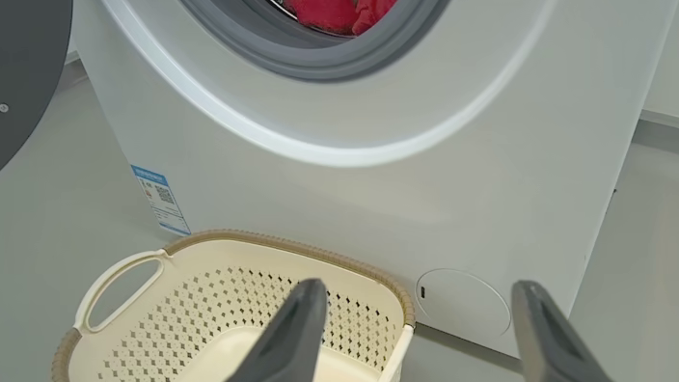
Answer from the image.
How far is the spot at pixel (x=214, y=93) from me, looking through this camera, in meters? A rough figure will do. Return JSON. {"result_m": 0.51}
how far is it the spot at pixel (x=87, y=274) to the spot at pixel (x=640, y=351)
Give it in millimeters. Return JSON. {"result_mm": 722}
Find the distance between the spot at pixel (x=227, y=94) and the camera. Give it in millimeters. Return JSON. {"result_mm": 504}
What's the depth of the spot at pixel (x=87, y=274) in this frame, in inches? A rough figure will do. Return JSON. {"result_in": 27}
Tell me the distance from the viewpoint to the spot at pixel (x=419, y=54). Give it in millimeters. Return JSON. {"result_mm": 368}
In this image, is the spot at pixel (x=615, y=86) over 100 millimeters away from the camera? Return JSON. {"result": true}
